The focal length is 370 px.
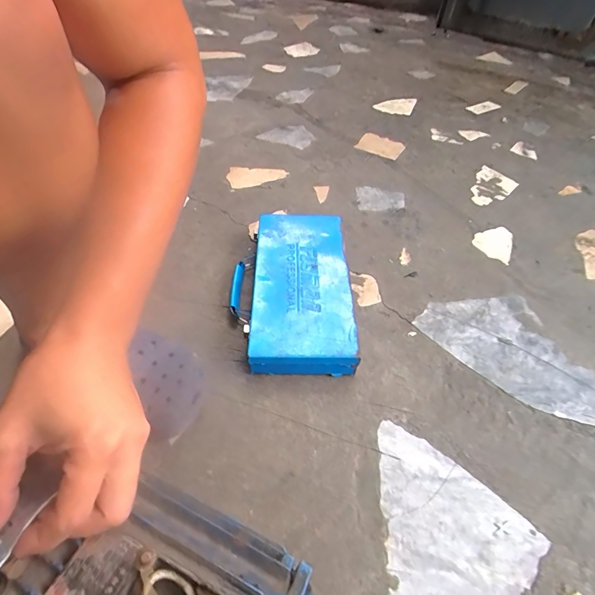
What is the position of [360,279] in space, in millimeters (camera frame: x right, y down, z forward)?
(110, -30, 637)

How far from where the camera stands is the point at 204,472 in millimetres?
434

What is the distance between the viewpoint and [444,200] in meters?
0.82

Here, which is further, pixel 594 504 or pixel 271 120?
pixel 271 120

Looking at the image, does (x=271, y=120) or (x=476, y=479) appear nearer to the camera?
(x=476, y=479)

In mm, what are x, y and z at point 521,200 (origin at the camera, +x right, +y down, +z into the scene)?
(505, -218, 827)

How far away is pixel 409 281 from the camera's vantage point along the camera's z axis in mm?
647

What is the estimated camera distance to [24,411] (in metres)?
0.22

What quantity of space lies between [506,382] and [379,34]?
1856 mm

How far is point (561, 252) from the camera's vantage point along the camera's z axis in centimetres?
71.1

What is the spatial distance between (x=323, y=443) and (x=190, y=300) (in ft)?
1.02

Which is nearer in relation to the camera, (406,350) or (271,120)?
(406,350)

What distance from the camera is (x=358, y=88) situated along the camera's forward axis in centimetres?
119.4

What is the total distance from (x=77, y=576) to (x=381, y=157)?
3.158 feet

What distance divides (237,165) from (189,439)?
0.65 metres

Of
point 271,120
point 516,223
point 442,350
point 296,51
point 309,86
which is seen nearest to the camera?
point 442,350

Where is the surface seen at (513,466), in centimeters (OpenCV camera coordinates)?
(26.6, 20.8, 45.2)

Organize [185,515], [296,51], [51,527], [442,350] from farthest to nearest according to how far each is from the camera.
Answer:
1. [296,51]
2. [442,350]
3. [185,515]
4. [51,527]

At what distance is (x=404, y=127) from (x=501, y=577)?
3.420ft

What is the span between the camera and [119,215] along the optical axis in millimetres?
267

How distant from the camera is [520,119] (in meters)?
1.17

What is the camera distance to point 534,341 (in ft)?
1.88

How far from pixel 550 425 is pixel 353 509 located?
0.950 feet
